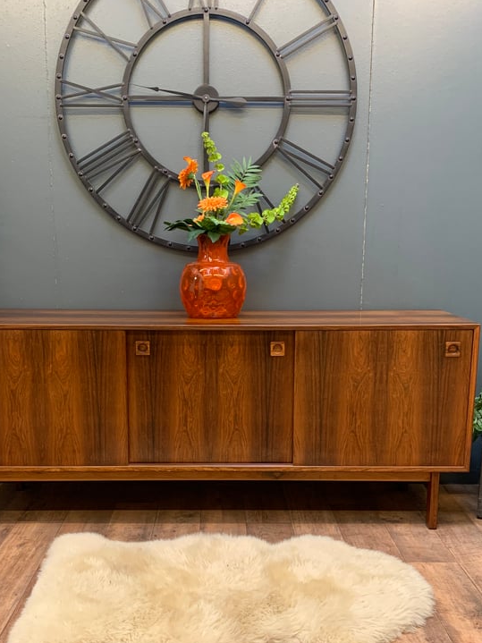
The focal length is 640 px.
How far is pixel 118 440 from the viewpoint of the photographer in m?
2.10

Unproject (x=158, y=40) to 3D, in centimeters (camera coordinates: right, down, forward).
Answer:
(-31, -103, 241)

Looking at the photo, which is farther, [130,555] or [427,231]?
[427,231]

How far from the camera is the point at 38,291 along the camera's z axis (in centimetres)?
248

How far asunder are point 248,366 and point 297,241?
0.65 m

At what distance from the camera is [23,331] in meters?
2.04

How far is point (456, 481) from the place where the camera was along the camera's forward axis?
2622mm

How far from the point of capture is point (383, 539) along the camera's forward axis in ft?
6.90

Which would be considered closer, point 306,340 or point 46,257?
point 306,340

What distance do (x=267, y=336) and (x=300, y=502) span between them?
73 centimetres

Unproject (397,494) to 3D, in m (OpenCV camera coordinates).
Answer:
(0.62, 0.69, 2.53)

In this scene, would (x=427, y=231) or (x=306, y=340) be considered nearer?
(x=306, y=340)

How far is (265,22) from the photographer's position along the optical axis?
242 cm

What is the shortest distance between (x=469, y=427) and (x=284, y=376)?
64cm

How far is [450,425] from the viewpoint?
6.99 feet

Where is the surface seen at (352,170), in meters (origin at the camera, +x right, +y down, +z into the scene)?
(0.42, -0.57, 2.49)

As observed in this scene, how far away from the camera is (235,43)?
2.42m

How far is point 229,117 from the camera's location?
2.45 meters

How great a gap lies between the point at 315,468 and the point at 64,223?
4.32 feet

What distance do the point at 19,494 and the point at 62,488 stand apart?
0.17m

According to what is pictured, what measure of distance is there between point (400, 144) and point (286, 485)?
1397 millimetres
